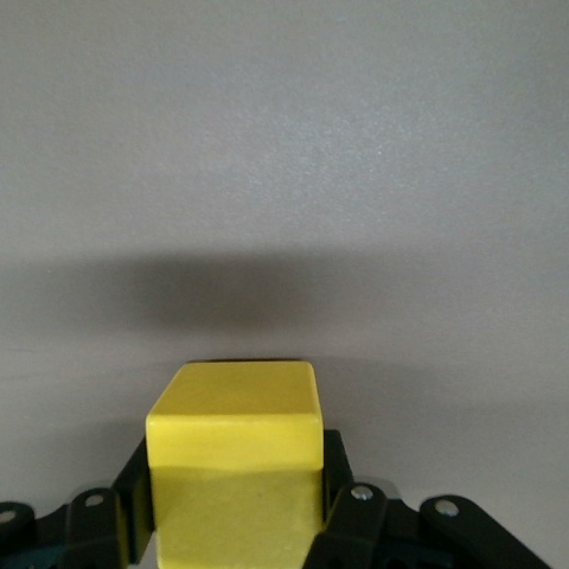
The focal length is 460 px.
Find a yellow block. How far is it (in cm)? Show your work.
Pixel: (234, 429)
Endpoints: (149, 465), (321, 465)
Apparent span = 321 - 149 = 172 px
Actual span ≈ 4.8 cm
Distance = focal length · actual span / apparent span = 460 · 4.8 / 172 = 12.8 cm
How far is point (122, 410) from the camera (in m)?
0.18
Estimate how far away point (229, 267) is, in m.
0.17
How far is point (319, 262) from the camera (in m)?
0.17
